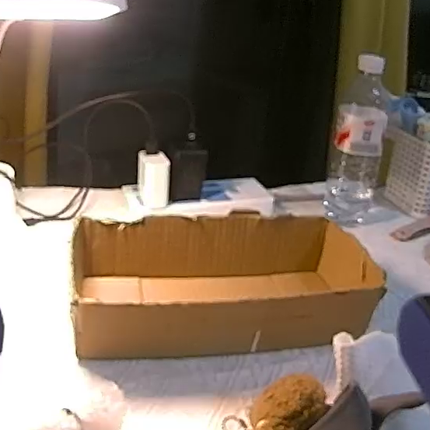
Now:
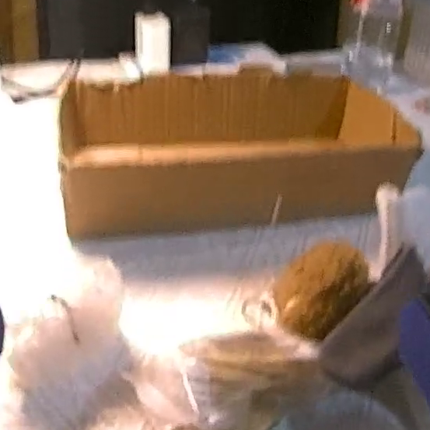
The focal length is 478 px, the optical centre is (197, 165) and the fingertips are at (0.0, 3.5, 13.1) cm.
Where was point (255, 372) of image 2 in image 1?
out of view
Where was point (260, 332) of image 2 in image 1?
out of view
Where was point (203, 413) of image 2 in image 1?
out of view
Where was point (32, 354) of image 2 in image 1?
out of view
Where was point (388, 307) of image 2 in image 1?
[337, 428]
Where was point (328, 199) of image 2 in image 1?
[300, 334]
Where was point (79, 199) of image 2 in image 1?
[88, 328]
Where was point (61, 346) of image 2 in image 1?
out of view
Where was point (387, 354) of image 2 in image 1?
out of view
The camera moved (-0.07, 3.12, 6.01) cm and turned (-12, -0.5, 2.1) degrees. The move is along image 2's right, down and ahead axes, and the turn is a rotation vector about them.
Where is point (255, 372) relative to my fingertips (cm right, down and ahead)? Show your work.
Same point in image 1: out of view, so can't triangulate
Estimated depth ≈ 18.8 cm
Right of the camera ≈ 2.5 cm
Down from the camera ≈ 8.7 cm
Offset = (right, down, depth) - fingertips = (2.5, 8.7, 18.8) - (0.0, 3.5, 13.1) = (2.5, 5.2, 5.7) cm
Between the fingers? no
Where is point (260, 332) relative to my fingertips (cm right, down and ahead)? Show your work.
Same point in image 1: out of view, so can't triangulate
Estimated depth ≈ 21.0 cm
Right of the camera ≈ 2.9 cm
Down from the camera ≈ 7.7 cm
Offset = (right, down, depth) - fingertips = (2.9, 7.7, 21.0) - (0.0, 3.5, 13.1) = (2.9, 4.2, 7.9) cm
Between the fingers? no
